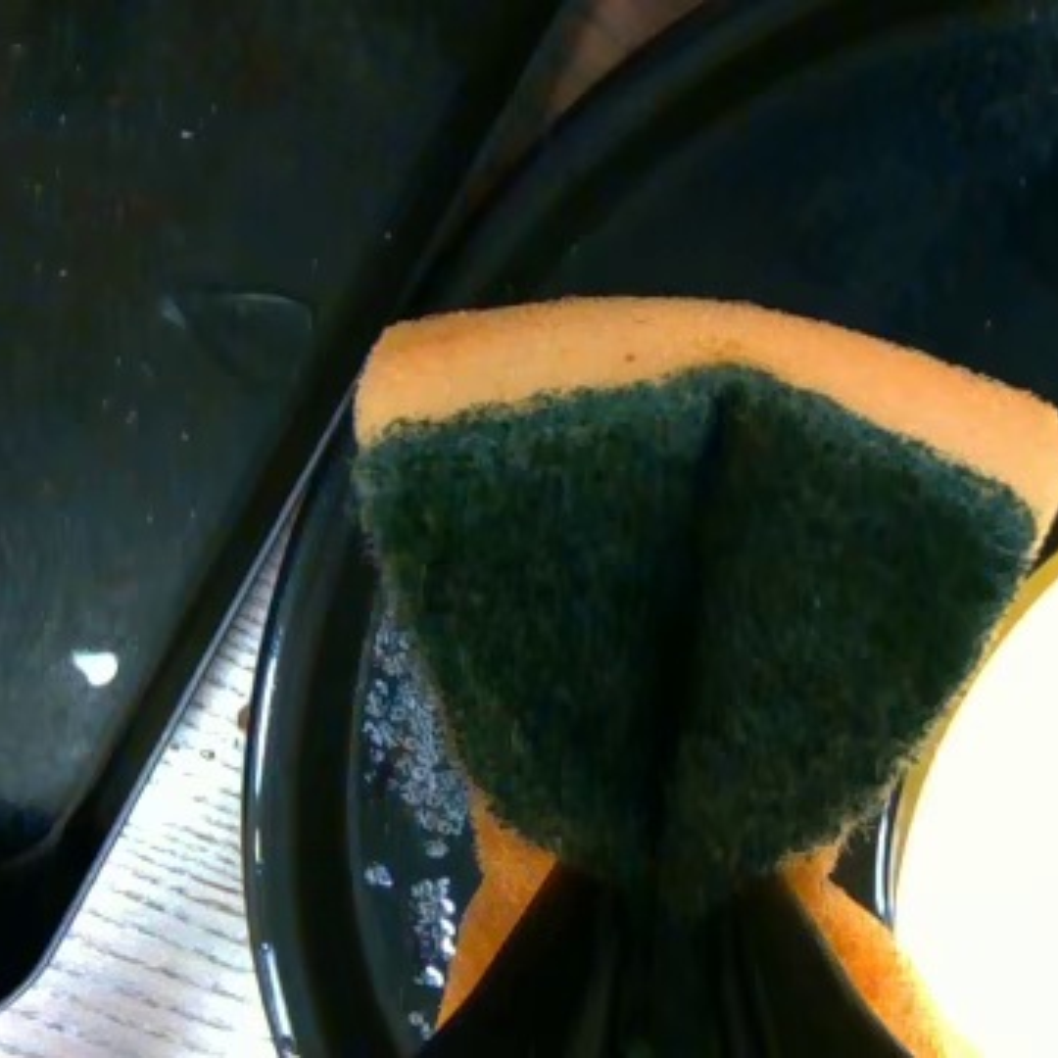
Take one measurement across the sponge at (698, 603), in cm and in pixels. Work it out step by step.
Real span ~ 4.8 cm
Endpoints: (674, 912), (722, 305)
Span in pixels = sqrt((722 - 674)**2 + (912 - 305)**2) = 609 px
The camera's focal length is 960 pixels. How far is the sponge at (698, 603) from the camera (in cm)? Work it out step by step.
Depth = focal length * real span / span in pixels = 960 * 4.8 / 609 = 7.6 cm
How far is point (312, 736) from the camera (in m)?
0.176
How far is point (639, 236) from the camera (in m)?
0.176
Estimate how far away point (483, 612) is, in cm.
7.1
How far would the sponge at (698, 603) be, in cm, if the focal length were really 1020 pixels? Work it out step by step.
Depth = focal length * real span / span in pixels = 1020 * 4.8 / 609 = 8.0 cm
